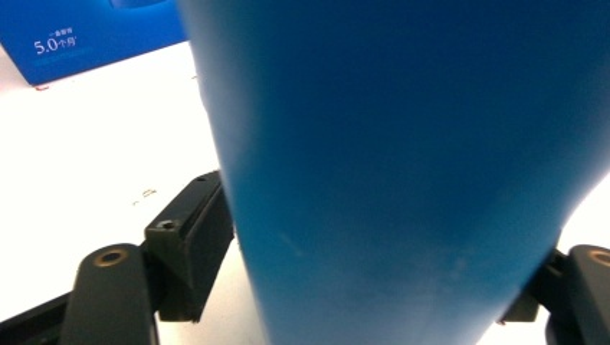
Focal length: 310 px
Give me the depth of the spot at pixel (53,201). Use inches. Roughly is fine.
7in.
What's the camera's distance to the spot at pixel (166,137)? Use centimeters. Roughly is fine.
23cm.
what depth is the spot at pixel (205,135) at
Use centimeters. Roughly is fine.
24cm.
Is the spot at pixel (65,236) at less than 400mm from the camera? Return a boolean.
True
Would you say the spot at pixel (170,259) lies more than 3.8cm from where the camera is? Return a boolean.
True
